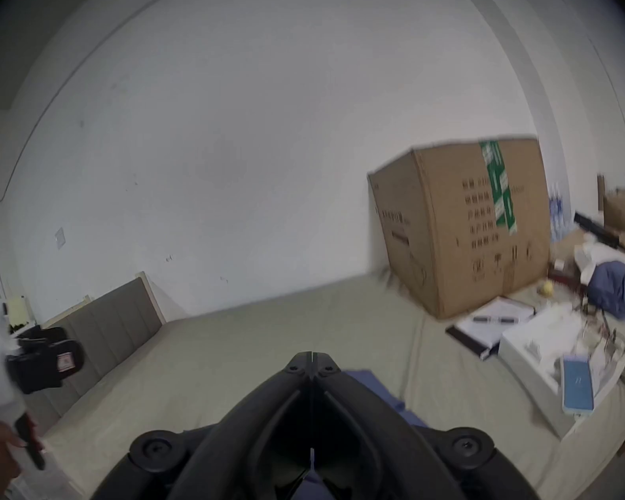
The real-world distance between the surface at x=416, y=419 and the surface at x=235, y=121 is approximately 140.2 centimeters.
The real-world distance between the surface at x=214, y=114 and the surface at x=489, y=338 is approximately 152.6 centimeters.
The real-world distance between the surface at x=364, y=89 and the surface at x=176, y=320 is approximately 180.0 centimeters.
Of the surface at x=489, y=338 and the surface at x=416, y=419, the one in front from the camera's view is the surface at x=416, y=419.
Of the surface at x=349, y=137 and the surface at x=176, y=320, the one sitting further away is the surface at x=176, y=320.
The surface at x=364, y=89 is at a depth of 99.6 centimeters.
